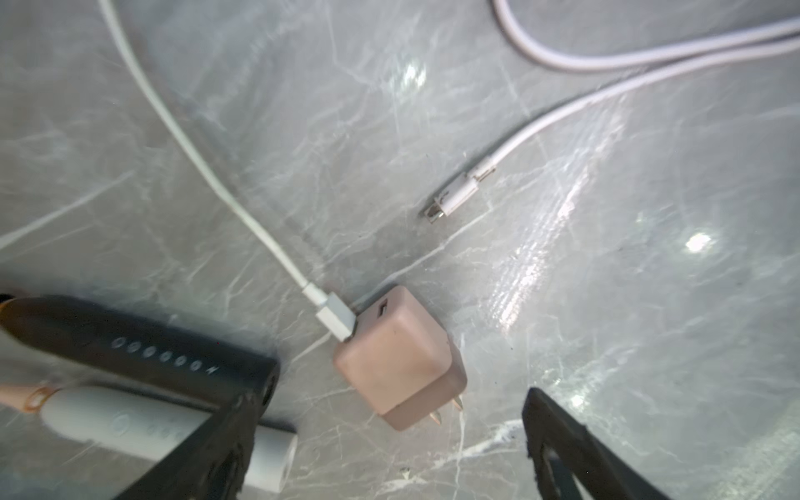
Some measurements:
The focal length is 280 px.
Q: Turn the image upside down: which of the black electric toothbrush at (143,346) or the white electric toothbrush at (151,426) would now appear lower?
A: the black electric toothbrush
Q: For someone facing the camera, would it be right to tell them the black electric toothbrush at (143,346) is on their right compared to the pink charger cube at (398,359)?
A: yes
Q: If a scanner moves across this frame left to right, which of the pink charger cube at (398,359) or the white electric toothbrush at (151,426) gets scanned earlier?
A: the white electric toothbrush
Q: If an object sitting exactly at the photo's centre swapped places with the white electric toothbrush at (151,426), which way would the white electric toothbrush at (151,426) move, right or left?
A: right
